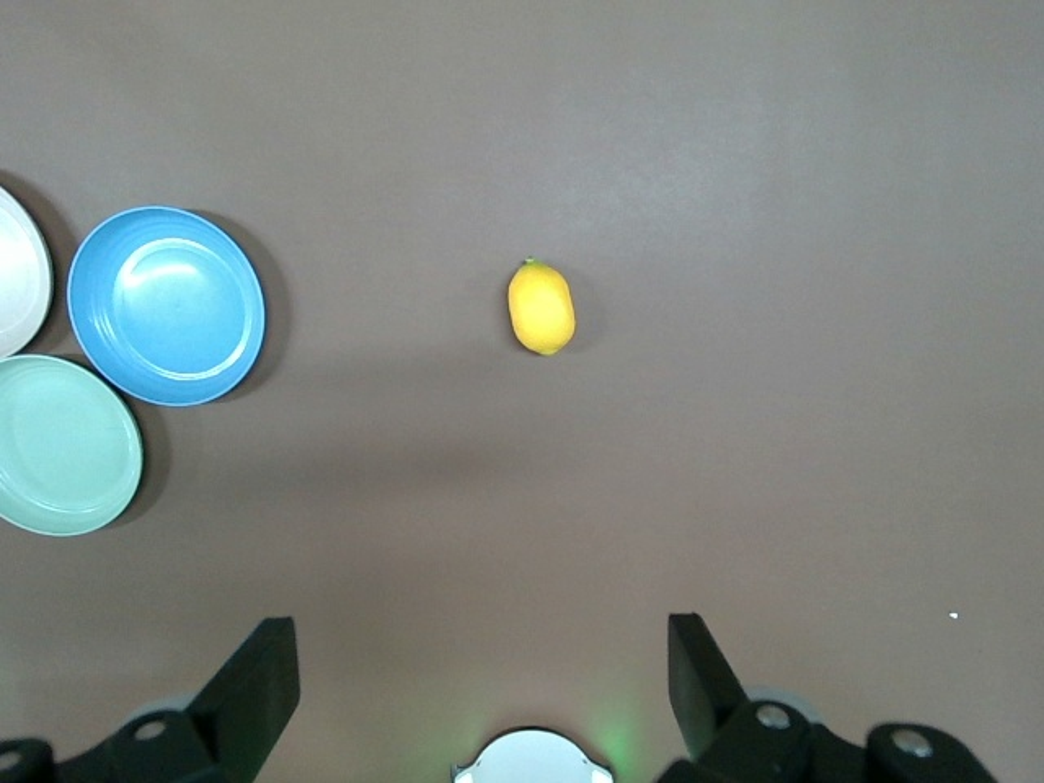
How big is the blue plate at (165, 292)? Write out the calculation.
Physical span ≈ 19.6 cm
Edges: (167, 207), (167, 405)
Span in the image = 405 - 207 = 198 px
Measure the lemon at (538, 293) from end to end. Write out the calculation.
Physical span ≈ 9.4 cm
Edges: (531, 257), (550, 355)
Span in the image = √((550 - 531)² + (355 - 257)²) = 100 px
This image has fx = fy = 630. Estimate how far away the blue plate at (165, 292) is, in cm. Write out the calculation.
Distance from the camera = focal length · physical span / span in the image = 630 · 19.6 / 198 = 62.4 cm
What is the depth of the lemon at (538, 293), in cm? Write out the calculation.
Distance from the camera = focal length · physical span / span in the image = 630 · 9.4 / 100 = 59.2 cm
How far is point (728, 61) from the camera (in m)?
0.580
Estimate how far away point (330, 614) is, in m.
0.717
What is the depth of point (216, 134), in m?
0.610
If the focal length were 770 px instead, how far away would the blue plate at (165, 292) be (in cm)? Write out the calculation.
Distance from the camera = focal length · physical span / span in the image = 770 · 19.6 / 198 = 76.2 cm
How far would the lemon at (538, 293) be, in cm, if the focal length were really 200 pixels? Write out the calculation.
Distance from the camera = focal length · physical span / span in the image = 200 · 9.4 / 100 = 18.8 cm
